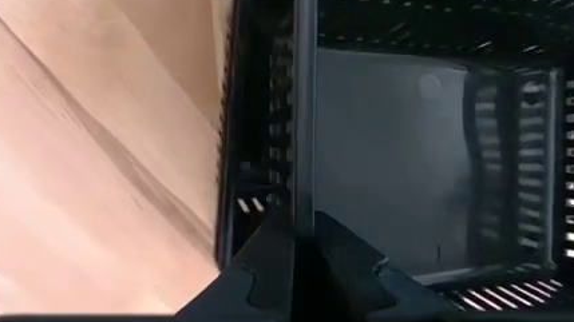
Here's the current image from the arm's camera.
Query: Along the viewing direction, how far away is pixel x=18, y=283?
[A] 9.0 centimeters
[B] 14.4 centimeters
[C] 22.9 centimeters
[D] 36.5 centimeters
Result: C
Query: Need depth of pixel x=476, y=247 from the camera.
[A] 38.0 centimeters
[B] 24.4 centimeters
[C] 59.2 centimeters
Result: B
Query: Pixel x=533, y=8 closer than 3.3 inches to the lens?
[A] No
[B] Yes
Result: A
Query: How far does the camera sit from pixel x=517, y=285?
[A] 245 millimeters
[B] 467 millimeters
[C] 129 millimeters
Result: A
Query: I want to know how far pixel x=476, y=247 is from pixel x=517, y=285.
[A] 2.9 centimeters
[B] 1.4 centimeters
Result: A
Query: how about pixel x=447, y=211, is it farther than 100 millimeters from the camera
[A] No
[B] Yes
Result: B
